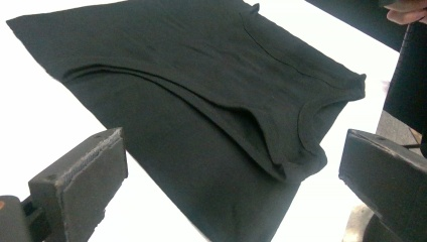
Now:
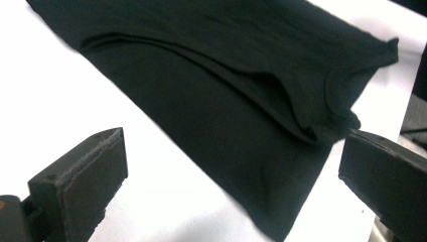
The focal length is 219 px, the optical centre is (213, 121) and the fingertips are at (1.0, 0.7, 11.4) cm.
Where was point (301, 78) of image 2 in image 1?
[276, 111]
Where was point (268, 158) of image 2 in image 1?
[240, 194]
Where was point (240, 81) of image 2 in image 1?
[218, 114]
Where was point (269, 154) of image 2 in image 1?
[241, 190]
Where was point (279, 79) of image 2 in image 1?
[254, 113]
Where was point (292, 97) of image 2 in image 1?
[266, 132]
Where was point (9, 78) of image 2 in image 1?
out of view
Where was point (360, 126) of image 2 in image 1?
[326, 163]
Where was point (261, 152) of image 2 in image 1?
[234, 188]
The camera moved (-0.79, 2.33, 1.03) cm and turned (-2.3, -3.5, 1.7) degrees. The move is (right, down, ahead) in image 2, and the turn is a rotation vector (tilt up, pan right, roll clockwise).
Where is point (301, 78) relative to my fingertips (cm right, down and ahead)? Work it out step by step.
Same point in image 1: (276, 111)
Lens distortion: small
With the camera's turn undone = (276, 111) rotated by (2.3, 3.5, -1.7) degrees = (290, 100)
Shift in y = 100 - 78 = 22 px
Pixels from centre = 100 - 121 = -21 px
Depth = (focal length * move down - pixels from centre * move ahead) / shift = (219 * 2.33 - (-21) * 1.03) / 22 = (510.27 - (-21.63)) / 22 = 531.9 / 22 = 24.2 cm
Right of the camera = (x - centre x) * depth / focal length = (301 - 213) * 24.2 / 219 = 9.7 cm
Down from the camera = (y - centre y) * depth / focal length = (78 - 121) * 24.2 / 219 = -4.8 cm
Offset = (right, down, depth) - fingertips = (9.7, -4.8, 24.2) - (1.0, 0.7, 11.4) = (8.7, -5.5, 12.8) cm
Would closing now pinch that exact spot? no
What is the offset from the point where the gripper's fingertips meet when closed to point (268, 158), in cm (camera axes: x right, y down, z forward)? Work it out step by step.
Same point in image 1: (240, 194)
Lens distortion: small
With the camera's turn undone = (240, 194) rotated by (2.3, 3.5, -1.7) degrees = (255, 184)
Shift in y = 184 - 158 = 26 px
Pixels from centre = 184 - 121 = 63 px
Depth = (focal length * move down - pixels from centre * move ahead) / shift = (219 * 2.33 - 63 * 1.03) / 26 = (510.27 - 64.89) / 26 = 445.38 / 26 = 17.1 cm
Right of the camera = (x - centre x) * depth / focal length = (268 - 213) * 17.1 / 219 = 4.3 cm
Down from the camera = (y - centre y) * depth / focal length = (158 - 121) * 17.1 / 219 = 2.9 cm
Offset = (right, down, depth) - fingertips = (4.3, 2.9, 17.1) - (1.0, 0.7, 11.4) = (3.3, 2.2, 5.7) cm
Would closing now pinch that exact spot? no
